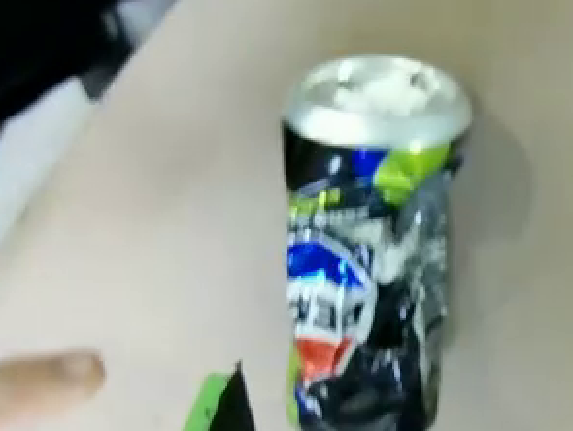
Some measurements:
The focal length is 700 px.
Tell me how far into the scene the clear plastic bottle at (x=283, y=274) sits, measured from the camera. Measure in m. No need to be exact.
Not in frame
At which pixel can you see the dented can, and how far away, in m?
(x=370, y=263), 0.19 m
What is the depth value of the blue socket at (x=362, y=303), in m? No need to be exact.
Not in frame
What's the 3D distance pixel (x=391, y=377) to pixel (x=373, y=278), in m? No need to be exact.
0.03 m
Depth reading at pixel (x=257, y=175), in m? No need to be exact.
0.23 m
